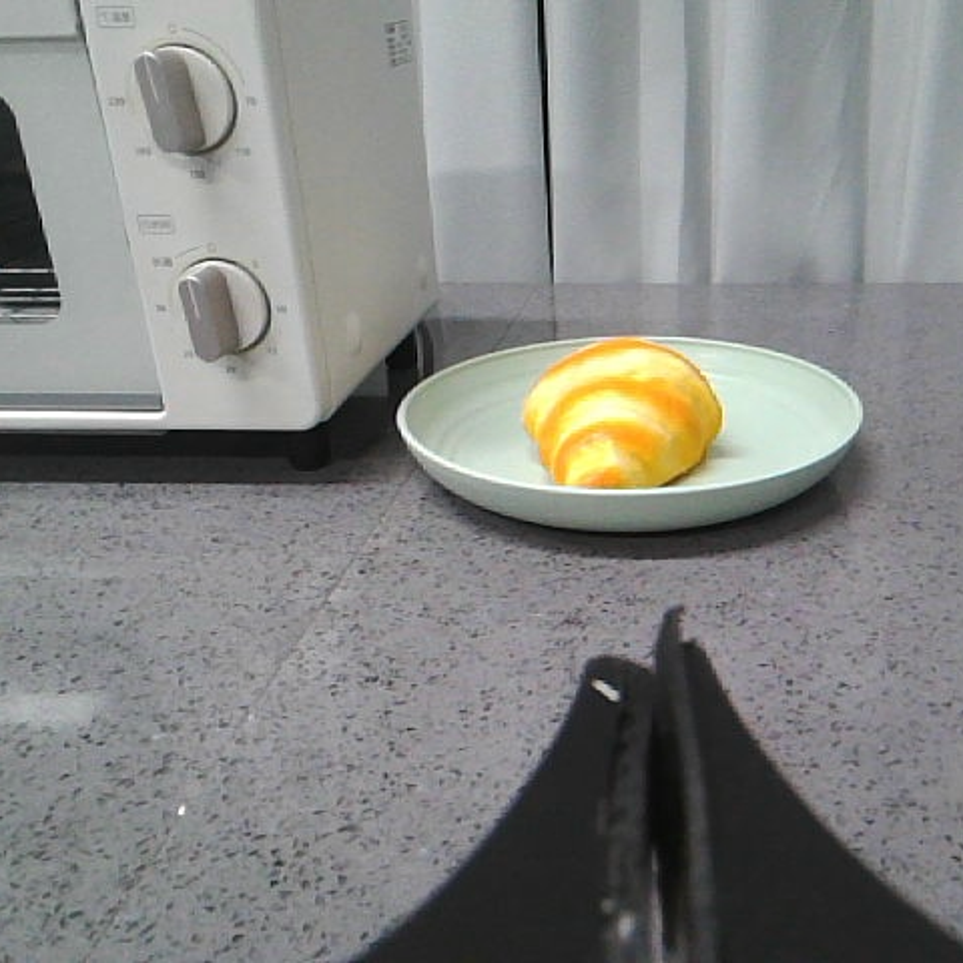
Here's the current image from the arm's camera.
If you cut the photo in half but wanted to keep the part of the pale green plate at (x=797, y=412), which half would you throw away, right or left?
left
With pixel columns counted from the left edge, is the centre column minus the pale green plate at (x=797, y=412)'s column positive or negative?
negative
